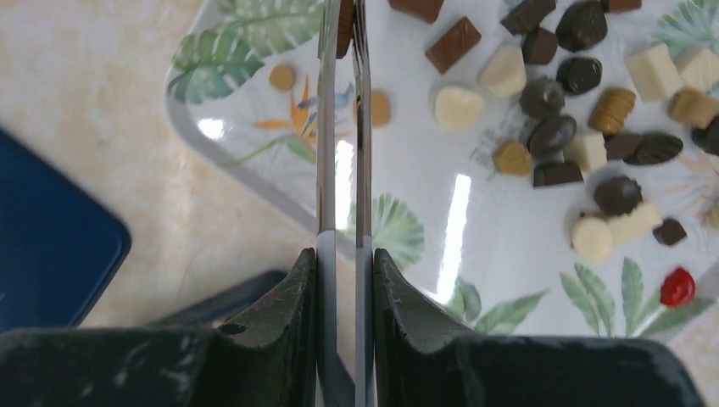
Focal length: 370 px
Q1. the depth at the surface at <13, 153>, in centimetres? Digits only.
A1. 30.2

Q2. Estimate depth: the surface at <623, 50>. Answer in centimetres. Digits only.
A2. 26.1

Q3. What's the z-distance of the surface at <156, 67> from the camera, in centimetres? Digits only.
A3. 28.9

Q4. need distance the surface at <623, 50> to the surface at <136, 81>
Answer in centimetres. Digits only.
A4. 37.1

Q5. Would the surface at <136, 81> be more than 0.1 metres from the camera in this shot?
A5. yes

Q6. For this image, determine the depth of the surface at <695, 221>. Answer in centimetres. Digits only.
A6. 28.7

